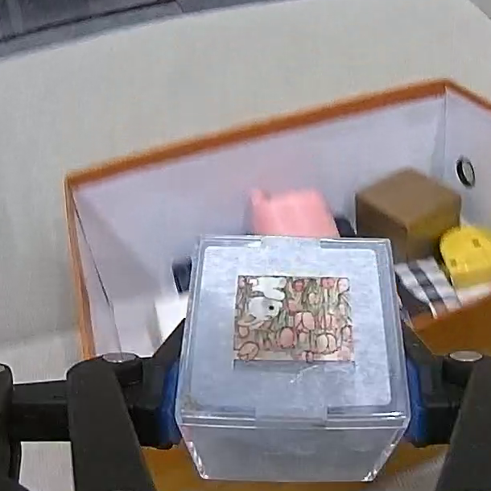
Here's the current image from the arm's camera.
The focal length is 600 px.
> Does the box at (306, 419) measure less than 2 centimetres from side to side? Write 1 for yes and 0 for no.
0
